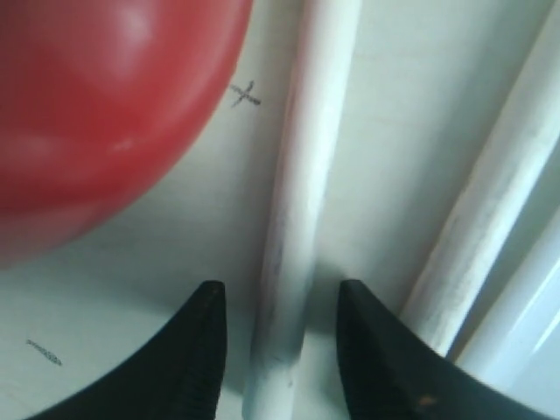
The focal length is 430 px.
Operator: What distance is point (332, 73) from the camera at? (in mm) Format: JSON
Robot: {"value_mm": 112}
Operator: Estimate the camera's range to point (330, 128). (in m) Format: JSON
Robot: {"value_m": 0.114}
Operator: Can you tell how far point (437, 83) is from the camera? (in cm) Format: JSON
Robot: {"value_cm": 11.2}
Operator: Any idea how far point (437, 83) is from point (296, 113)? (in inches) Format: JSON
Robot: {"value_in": 1.5}
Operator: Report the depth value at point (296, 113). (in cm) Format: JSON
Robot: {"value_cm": 11.3}
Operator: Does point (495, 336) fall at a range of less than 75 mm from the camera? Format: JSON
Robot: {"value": false}
